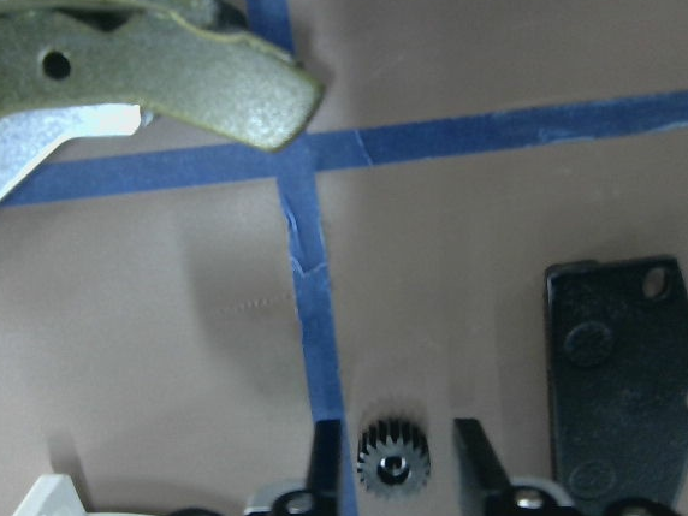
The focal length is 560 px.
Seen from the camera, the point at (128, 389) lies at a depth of 16.7 cm.
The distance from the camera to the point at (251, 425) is 17.1 cm.
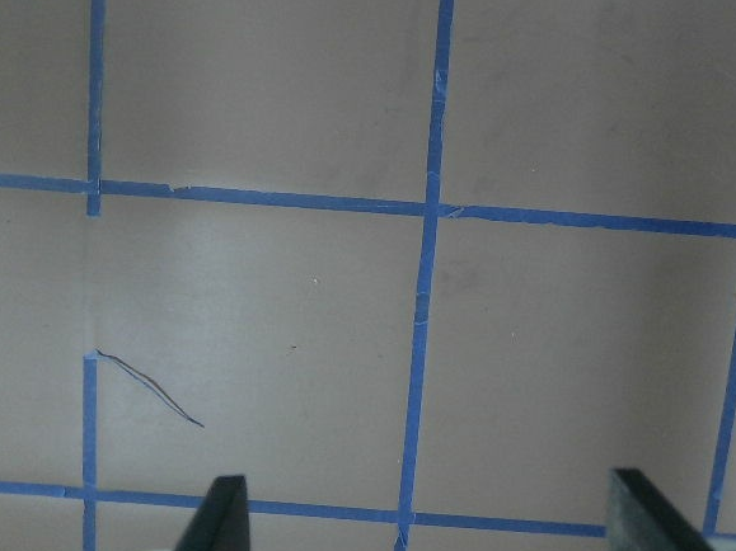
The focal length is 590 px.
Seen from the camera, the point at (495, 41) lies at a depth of 41.1 cm.
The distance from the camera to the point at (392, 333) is 44.2 cm.
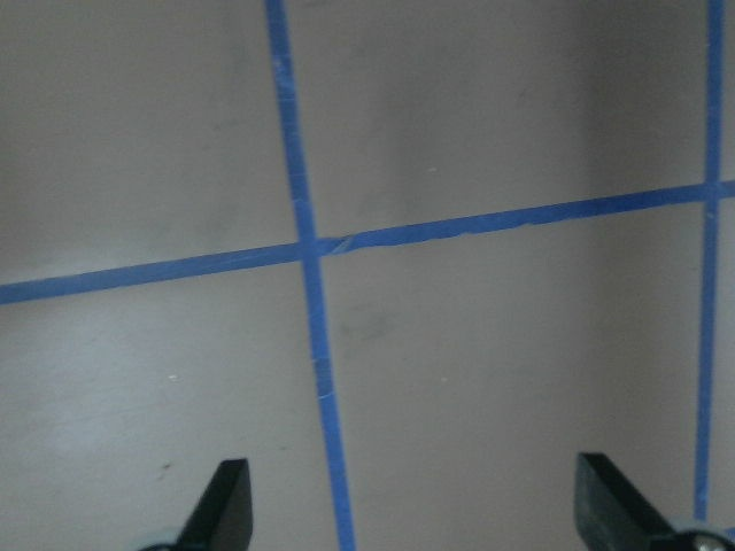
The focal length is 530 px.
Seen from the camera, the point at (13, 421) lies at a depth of 28.5 cm.
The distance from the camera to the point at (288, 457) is 31.4 cm.
